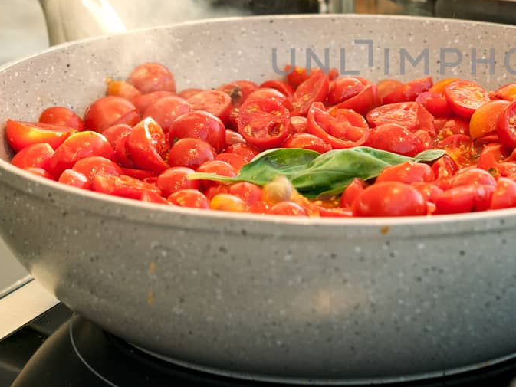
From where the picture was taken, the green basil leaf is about 31.7 inches away.
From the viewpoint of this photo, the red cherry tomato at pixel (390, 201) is 29.8 inches away.
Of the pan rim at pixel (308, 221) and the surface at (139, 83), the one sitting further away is the surface at (139, 83).
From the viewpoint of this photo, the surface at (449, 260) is 28.7 inches away.
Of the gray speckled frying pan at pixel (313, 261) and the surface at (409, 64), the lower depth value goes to the gray speckled frying pan at pixel (313, 261).
